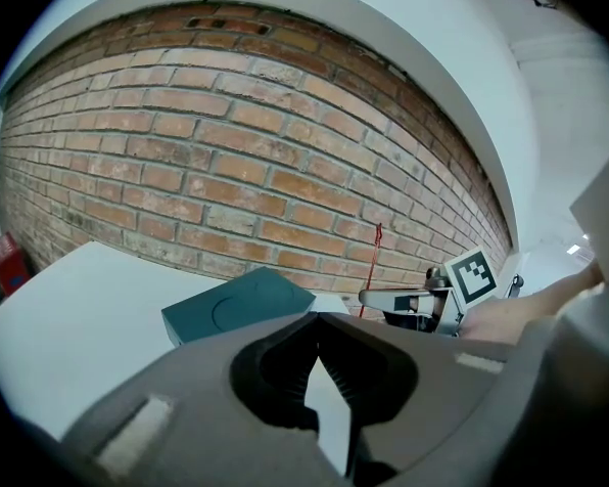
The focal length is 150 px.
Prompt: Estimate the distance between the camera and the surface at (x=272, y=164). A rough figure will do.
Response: In this image, the depth of the surface at (x=272, y=164) is roughly 30 cm.

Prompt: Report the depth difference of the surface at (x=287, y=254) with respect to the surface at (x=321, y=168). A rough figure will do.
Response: From the viewpoint, the surface at (x=287, y=254) is farther than the surface at (x=321, y=168) by approximately 6 cm.

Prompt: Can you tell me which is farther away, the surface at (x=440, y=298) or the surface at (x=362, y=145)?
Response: Of the surface at (x=440, y=298) and the surface at (x=362, y=145), the one farther from the camera is the surface at (x=362, y=145).

